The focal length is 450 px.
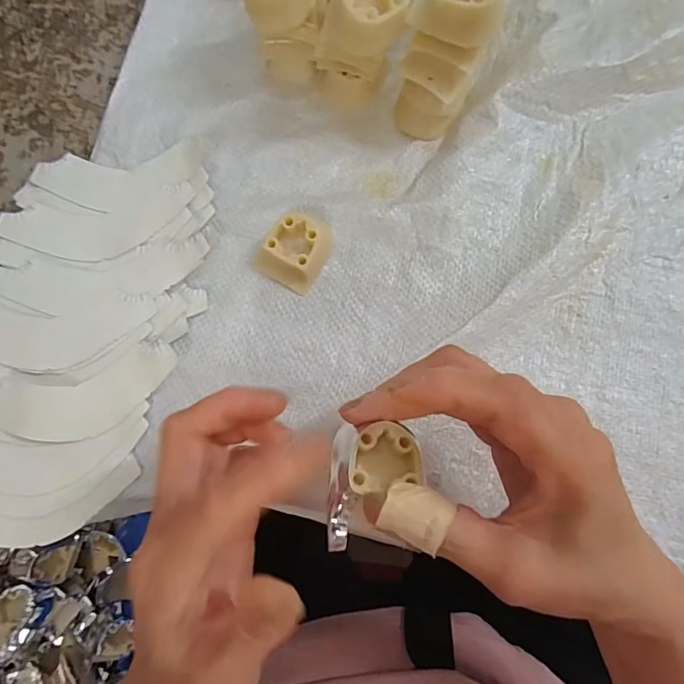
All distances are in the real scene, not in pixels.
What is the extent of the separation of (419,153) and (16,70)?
0.936ft

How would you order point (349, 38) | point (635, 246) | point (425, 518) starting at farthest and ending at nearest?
point (635, 246) > point (349, 38) > point (425, 518)

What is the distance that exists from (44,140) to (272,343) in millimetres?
210

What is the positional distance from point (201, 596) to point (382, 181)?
0.245 meters

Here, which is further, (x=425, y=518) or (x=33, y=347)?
(x=33, y=347)

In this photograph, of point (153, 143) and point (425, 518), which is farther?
point (153, 143)

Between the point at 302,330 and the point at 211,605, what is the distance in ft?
0.501

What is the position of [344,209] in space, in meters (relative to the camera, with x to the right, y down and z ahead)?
(0.001, -0.083, 0.281)

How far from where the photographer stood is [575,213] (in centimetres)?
27.7

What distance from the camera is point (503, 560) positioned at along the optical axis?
0.511ft

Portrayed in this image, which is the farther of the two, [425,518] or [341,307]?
[341,307]

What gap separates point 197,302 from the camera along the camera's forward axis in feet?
0.894

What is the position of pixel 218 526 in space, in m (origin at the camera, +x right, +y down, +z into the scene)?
(-0.041, 0.060, 0.147)

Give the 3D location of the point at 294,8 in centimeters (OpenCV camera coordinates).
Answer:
(-2.7, -19.1, 25.8)

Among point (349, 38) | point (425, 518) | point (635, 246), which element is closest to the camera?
point (425, 518)

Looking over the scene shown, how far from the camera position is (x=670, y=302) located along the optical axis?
275 mm

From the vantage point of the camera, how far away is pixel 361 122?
30.1cm

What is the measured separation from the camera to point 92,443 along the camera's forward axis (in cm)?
25.4

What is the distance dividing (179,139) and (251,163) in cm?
5.1

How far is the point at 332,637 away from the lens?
0.316 meters

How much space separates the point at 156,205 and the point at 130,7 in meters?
0.162

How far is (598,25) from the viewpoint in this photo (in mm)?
304

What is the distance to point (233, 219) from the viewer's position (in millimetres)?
286
